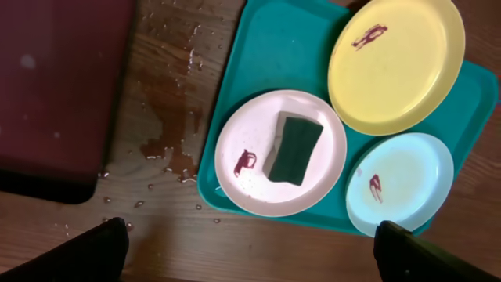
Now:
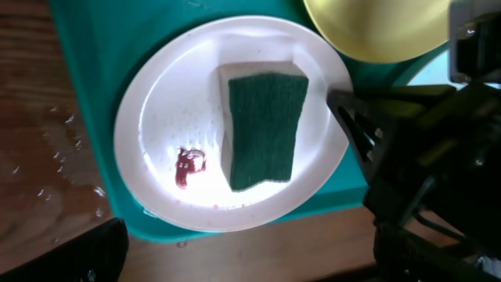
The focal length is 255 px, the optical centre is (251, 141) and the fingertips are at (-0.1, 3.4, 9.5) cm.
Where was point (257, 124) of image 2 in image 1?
[293, 143]
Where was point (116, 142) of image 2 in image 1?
[220, 133]
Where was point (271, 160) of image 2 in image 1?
[293, 169]
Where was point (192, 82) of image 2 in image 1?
[265, 116]
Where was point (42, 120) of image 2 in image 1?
[188, 113]
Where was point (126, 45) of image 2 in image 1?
[242, 90]
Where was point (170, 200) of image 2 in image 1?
[228, 180]
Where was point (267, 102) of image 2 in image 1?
[301, 133]
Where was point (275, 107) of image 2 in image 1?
[304, 137]
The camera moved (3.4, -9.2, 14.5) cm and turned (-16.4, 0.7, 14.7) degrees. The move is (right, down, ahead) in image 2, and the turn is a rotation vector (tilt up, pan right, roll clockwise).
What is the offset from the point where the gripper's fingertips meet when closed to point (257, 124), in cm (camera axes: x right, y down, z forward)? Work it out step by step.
Match in image 1: (293, 143)
Lens distortion: small
Corrected for the turn = (293, 143) rotated by (16.4, -0.7, -14.7) degrees = (281, 58)
Shift in y = 58 - 124 = -66 px
Pixels from centre = 58 - 141 = -83 px
Depth = (focal length * move down - pixels from centre * move ahead) / shift = (255 * (-9.2) - (-83) * 14.5) / (-66) = (-2346 - (-1203.5)) / (-66) = -1142.5 / (-66) = 17.3 cm
Right of the camera = (x - centre x) * depth / focal length = (257 - 251) * 17.3 / 255 = 0.4 cm
Down from the camera = (y - centre y) * depth / focal length = (124 - 141) * 17.3 / 255 = -1.2 cm
From the fingertips = (right, down, depth) - fingertips = (0.4, -1.2, 17.3) - (-0.1, 3.4, 9.5) = (0.5, -4.6, 7.8) cm
Is that point where the fingertips would close? no
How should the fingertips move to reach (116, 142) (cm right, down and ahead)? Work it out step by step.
Match in image 1: (220, 133)
Lens distortion: small
Corrected for the turn = (220, 133) rotated by (16.4, -0.7, -14.7) degrees = (205, 67)
Shift in x = 205 - 116 = 89 px
Pixels from centre = 205 - 251 = -46 px
Depth = (focal length * move right - pixels from centre * move ahead) / shift = (255 * 3.4 - (-46) * 14.5) / 89 = (867 - (-667)) / 89 = 1534 / 89 = 17.2 cm
Right of the camera = (x - centre x) * depth / focal length = (116 - 251) * 17.2 / 255 = -9.1 cm
Down from the camera = (y - centre y) * depth / focal length = (142 - 141) * 17.2 / 255 = 0.1 cm
From the fingertips = (right, down, depth) - fingertips = (-9.1, 0.1, 17.2) - (-0.1, 3.4, 9.5) = (-9.0, -3.3, 7.7) cm
Is that point where the fingertips would close? no
